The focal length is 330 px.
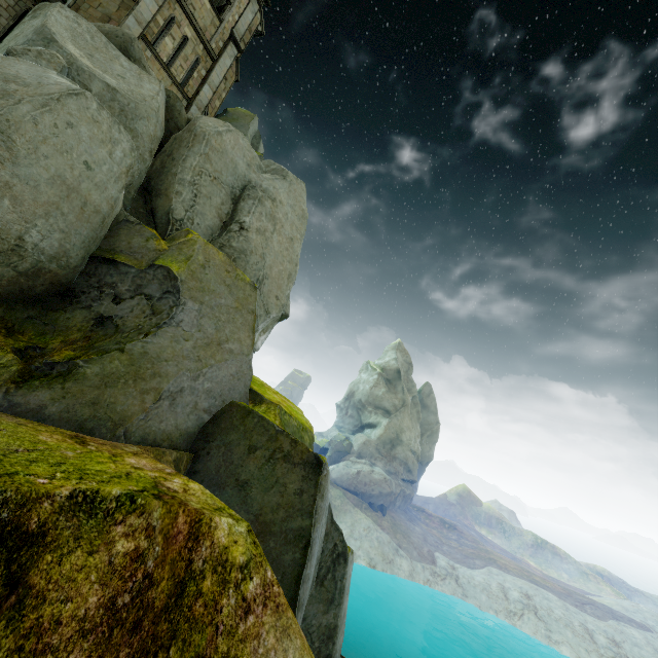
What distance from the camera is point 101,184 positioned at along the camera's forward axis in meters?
9.06

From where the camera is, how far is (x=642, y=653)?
3209 cm

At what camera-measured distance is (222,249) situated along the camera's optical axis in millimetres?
14484

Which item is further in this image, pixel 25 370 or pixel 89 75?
pixel 89 75

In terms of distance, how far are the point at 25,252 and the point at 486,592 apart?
48.5m

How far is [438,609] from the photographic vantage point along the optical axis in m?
33.1

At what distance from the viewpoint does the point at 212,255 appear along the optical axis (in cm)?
1112

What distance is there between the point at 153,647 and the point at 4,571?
5.88ft

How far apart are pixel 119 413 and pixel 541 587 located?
5169 centimetres

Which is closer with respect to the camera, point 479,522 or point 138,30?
point 138,30

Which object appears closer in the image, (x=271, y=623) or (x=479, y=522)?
(x=271, y=623)

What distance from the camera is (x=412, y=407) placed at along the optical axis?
61406mm

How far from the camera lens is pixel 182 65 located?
18.0 metres

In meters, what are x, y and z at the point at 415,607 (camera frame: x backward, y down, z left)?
(-32.19, 27.21, -8.50)

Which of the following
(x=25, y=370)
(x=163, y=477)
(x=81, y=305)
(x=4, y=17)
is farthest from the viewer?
(x=4, y=17)

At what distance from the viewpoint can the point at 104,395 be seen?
7.37 metres

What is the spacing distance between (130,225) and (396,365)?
55293 mm

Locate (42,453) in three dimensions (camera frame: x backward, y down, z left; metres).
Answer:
(-4.87, 1.85, 4.24)

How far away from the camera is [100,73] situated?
1077 cm

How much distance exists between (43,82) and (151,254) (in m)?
4.45

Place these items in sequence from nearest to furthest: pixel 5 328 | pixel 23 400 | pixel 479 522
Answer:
pixel 23 400, pixel 5 328, pixel 479 522

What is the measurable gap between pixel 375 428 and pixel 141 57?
5225 cm

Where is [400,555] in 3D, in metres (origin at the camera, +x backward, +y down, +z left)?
(-38.19, 26.31, -8.29)
